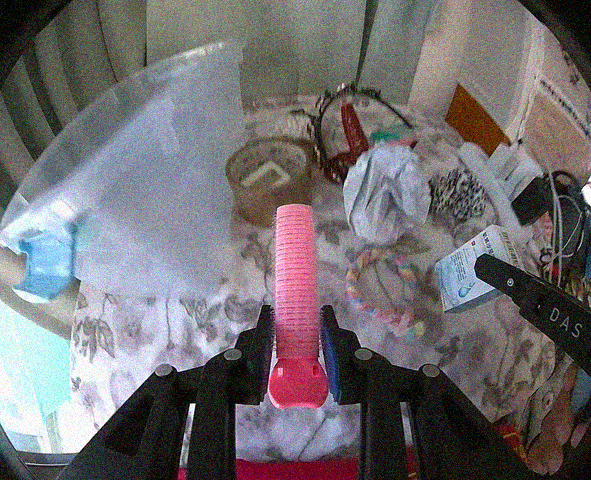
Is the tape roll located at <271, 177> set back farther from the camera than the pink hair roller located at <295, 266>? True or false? true
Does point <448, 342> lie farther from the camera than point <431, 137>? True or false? false
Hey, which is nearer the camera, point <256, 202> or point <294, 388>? point <294, 388>
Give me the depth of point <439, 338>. 186 mm
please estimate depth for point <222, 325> 212 mm
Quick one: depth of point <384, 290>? 218 mm
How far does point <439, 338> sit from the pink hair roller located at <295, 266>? 179 mm
